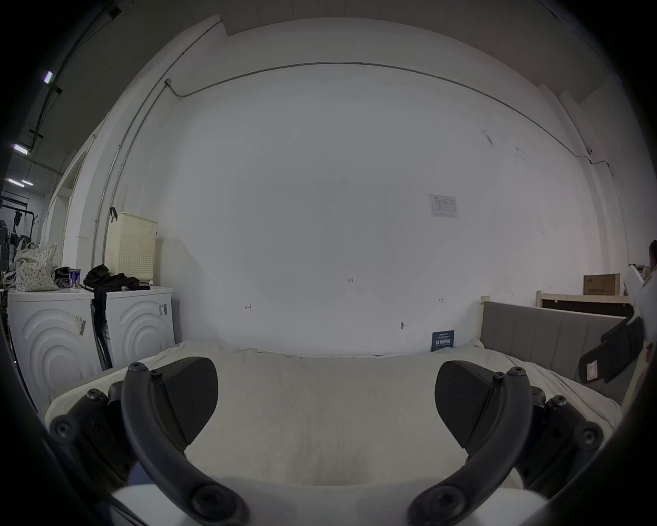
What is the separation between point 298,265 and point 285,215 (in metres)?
0.336

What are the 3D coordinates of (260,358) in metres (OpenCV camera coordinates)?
(-0.381, 0.524, 0.958)

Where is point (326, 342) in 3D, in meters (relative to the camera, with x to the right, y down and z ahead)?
(-0.012, 0.480, 1.137)

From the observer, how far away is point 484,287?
111.8cm

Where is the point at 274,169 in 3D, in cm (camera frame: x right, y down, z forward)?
(-38.2, -66.4, 123.4)

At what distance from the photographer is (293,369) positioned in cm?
87.2

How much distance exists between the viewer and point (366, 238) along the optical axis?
1.179 m

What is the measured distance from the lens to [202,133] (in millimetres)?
1296

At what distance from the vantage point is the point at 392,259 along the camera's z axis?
3.820ft

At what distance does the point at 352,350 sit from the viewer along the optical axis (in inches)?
44.37

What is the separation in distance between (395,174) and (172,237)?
1.766 m

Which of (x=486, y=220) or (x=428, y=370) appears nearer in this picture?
(x=428, y=370)

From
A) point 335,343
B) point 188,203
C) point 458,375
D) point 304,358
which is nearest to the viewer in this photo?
point 458,375

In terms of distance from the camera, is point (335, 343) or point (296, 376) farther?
point (335, 343)

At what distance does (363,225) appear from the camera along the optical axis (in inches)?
46.69

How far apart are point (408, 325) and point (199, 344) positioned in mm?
1328

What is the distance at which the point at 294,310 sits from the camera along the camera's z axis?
1.163 metres

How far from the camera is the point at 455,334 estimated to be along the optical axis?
1.105m

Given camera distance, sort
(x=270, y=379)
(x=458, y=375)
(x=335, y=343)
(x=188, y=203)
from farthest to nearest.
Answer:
(x=188, y=203)
(x=335, y=343)
(x=270, y=379)
(x=458, y=375)

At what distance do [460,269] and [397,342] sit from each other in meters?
0.652

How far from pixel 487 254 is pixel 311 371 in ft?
4.657

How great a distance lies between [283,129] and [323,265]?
1.098 metres

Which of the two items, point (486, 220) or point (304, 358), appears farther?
point (486, 220)
